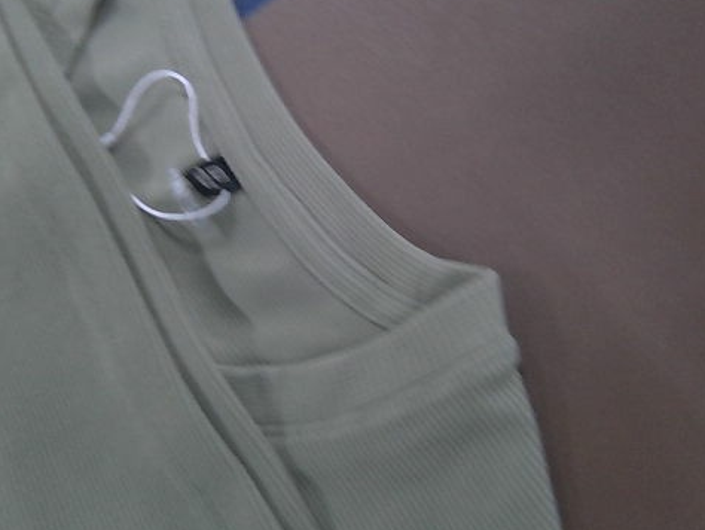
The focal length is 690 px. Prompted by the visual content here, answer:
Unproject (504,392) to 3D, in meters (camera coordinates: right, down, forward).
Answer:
(0.043, 0.036, 0.198)

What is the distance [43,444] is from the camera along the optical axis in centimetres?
21.9

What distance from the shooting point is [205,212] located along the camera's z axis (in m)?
0.221

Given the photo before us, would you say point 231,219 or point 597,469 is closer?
point 597,469

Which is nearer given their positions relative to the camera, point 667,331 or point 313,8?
point 667,331

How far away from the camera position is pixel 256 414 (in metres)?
0.209

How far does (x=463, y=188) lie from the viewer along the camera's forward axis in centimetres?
21.0

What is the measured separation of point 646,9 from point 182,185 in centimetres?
15.3

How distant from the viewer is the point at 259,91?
22.3cm

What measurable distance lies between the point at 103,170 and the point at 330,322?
9.3 cm

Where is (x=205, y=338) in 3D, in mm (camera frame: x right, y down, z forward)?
(-46, 23, 215)

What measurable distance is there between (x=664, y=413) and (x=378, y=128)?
115 millimetres

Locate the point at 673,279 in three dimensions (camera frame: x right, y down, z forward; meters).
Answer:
(0.088, 0.004, 0.196)

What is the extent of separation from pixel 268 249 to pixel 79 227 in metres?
0.066

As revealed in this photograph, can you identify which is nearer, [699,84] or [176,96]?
[699,84]

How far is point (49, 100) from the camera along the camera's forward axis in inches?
9.21

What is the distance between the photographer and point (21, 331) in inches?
8.89

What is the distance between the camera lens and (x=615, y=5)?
0.211 m

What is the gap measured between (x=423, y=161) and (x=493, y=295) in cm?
4.6

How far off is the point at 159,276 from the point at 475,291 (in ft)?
0.328

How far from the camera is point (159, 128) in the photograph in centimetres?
22.5
